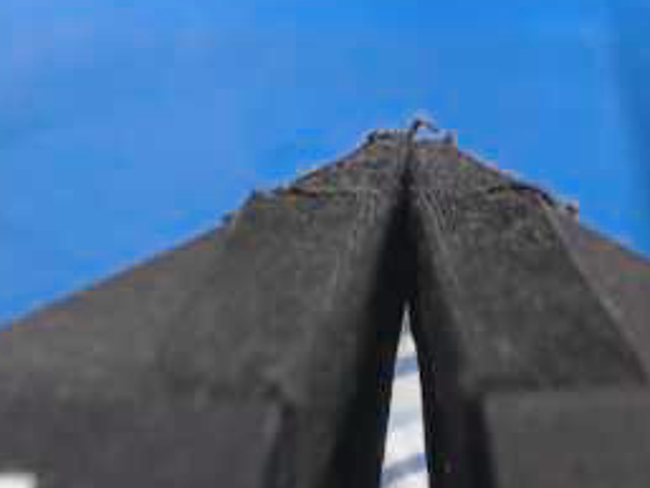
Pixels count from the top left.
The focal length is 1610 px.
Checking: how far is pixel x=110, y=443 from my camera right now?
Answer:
3.6 inches.
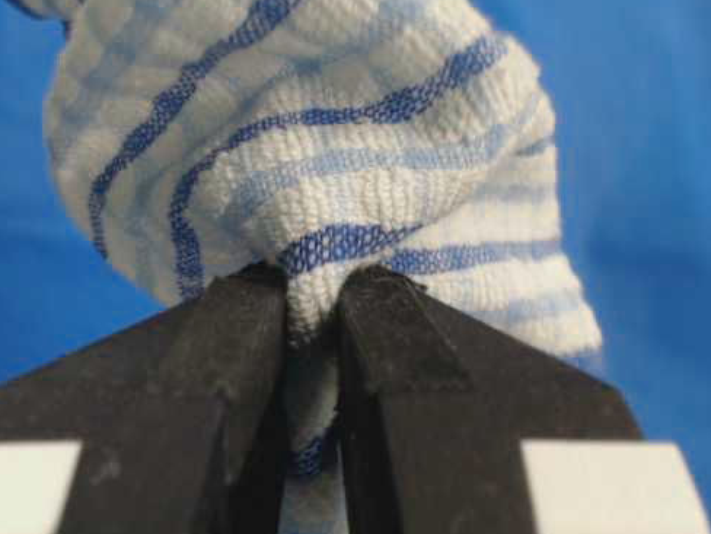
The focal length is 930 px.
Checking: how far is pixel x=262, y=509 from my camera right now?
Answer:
4.7 inches.
